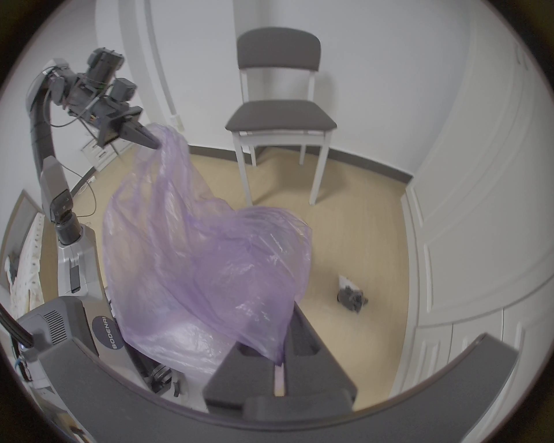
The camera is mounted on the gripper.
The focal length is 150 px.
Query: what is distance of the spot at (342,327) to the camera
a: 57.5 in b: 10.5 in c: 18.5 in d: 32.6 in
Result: c
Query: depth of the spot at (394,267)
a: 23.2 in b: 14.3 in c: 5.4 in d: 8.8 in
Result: a
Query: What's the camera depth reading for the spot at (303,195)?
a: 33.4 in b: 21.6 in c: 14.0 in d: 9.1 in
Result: a
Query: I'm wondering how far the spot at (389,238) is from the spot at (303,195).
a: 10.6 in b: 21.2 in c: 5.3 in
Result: b
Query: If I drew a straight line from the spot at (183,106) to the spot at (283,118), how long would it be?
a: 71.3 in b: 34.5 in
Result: b
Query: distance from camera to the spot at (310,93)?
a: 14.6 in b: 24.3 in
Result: b
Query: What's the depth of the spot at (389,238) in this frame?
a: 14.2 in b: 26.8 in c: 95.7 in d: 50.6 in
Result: b
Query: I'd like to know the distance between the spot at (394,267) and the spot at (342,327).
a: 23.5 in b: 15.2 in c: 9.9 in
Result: b
